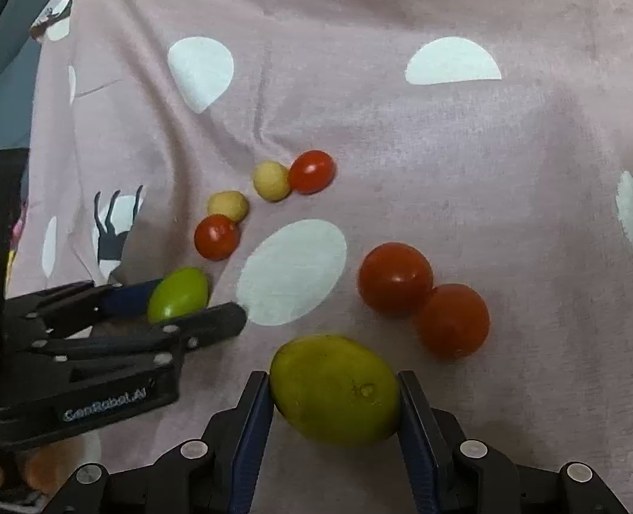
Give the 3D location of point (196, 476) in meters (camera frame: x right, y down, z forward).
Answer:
(-0.027, 0.048, 0.068)

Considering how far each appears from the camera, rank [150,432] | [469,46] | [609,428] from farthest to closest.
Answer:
[469,46] > [150,432] > [609,428]

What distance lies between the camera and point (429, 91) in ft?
0.675

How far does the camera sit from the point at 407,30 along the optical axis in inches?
9.22

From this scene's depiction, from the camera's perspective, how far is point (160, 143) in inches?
10.09

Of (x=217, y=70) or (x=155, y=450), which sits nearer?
(x=155, y=450)

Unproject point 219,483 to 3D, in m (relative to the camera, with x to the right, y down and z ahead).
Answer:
(-0.022, 0.049, 0.067)

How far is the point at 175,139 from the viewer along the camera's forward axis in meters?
0.265

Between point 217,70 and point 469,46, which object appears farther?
point 217,70

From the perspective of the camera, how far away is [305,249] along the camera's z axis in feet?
0.681

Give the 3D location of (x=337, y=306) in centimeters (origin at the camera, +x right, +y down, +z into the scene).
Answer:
(1.0, 2.4, 17.4)

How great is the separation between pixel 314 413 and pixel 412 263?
72mm

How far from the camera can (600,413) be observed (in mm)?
78

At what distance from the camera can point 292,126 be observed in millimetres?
245

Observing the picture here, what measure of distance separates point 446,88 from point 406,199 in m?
0.079

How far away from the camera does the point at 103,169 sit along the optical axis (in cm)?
27.4

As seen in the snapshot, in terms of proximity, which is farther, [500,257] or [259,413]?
[500,257]

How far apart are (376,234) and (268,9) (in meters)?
0.215

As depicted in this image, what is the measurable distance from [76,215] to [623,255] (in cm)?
40.1

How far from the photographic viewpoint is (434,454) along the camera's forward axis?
0.236ft

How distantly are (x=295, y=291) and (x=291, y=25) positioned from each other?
0.708ft

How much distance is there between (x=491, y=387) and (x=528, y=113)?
0.487ft

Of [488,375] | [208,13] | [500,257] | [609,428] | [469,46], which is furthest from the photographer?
[208,13]
